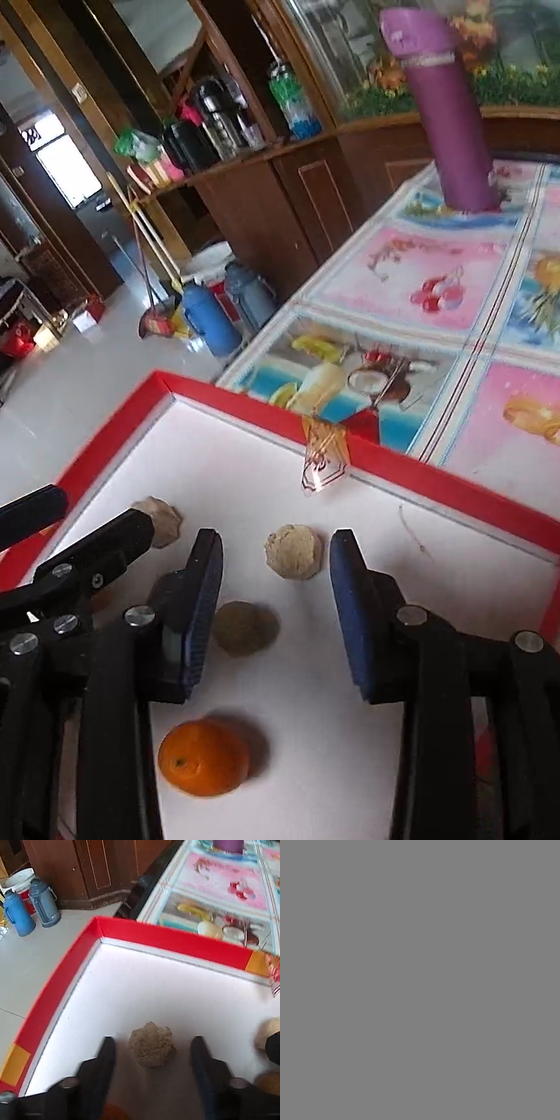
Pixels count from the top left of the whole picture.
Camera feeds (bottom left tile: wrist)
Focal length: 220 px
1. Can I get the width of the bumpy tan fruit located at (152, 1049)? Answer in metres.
0.025 metres
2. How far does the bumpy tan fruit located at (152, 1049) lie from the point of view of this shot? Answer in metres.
0.113 metres
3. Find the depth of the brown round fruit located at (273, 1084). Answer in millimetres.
101 millimetres
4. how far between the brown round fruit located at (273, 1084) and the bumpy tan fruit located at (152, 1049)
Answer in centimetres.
7.5 centimetres
